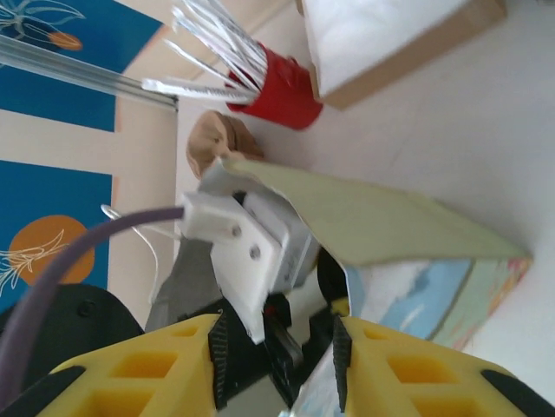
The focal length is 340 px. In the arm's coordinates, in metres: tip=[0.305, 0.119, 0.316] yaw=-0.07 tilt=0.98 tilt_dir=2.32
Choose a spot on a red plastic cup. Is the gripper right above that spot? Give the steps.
Red plastic cup: pixel (286, 102)
Going straight down, the gripper lands at: (535, 280)
Offset right in the picture: about -0.244 m
Offset up in the picture: about 0.225 m
Picture right, in the arm's axes = (cos(yaw), sin(yaw)) = (cos(-0.07), sin(-0.07)) = (0.998, -0.070)
Picture up, in the arm's axes = (-sin(yaw), cos(yaw)) = (0.070, 0.998)
Move = offset right * picture right + offset up * picture up = -0.244 * (0.998, -0.070) + 0.225 * (0.070, 0.998) = (-0.228, 0.242) m
New position = tip + move = (0.305, 0.119) + (-0.228, 0.242) = (0.077, 0.361) m
Distance to move = sqrt((-0.228)^2 + 0.242^2) = 0.332 m
Lined up (within 0.02 m)? 0.332 >= 0.02, so no
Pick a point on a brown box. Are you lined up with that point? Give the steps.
Brown box: pixel (477, 16)
Going straight down, the gripper lands at: (535, 280)
Offset right in the picture: about -0.019 m
Offset up in the picture: about 0.246 m
Picture right, in the arm's axes = (cos(yaw), sin(yaw)) = (cos(-0.07), sin(-0.07)) = (0.998, -0.070)
Picture up, in the arm's axes = (-sin(yaw), cos(yaw)) = (0.070, 0.998)
Move = offset right * picture right + offset up * picture up = -0.019 * (0.998, -0.070) + 0.246 * (0.070, 0.998) = (-0.002, 0.247) m
New position = tip + move = (0.305, 0.119) + (-0.002, 0.247) = (0.303, 0.366) m
Distance to move = sqrt((-0.002)^2 + 0.247^2) = 0.247 m
Lined up (within 0.02 m)? 0.247 >= 0.02, so no
